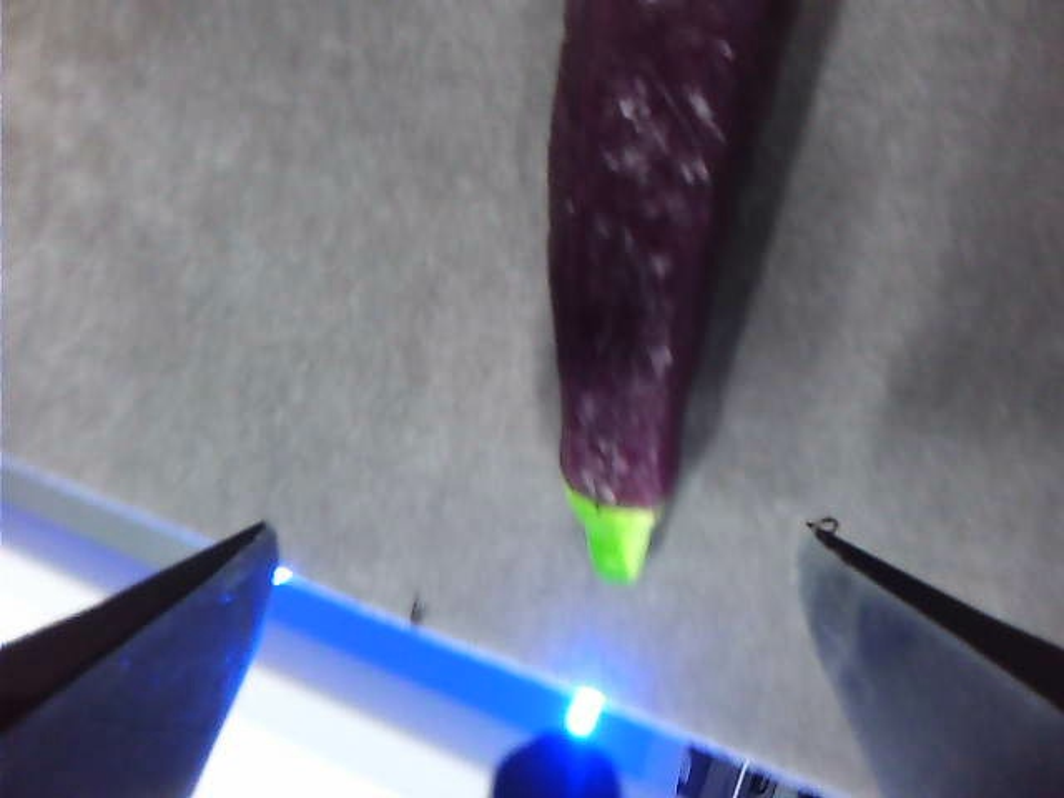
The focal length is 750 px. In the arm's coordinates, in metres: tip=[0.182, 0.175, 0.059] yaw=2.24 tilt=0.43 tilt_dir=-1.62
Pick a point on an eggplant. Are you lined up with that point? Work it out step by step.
Eggplant: pixel (640, 250)
Where the gripper would land: (590, 504)
Error right in the image ≈ 0.012 m
Error up in the image ≈ 0.053 m
Image right, in the arm's axes = (cos(yaw), sin(yaw)) = (cos(2.24), sin(2.24)) = (-0.620, 0.784)
Image up, in the arm's axes = (-sin(yaw), cos(yaw)) = (-0.784, -0.620)
Move = error right * image right + error up * image up = 0.012 * (-0.620, 0.784) + 0.053 * (-0.784, -0.620) = (-0.049, -0.023) m
Goal = tip + move = (0.182, 0.175) + (-0.049, -0.023) = (0.133, 0.152) m
Length of the move = sqrt((-0.049)^2 + (-0.023)^2) = 0.054 m
Lined up (within 0.02 m)? 0.054 >= 0.02, so no
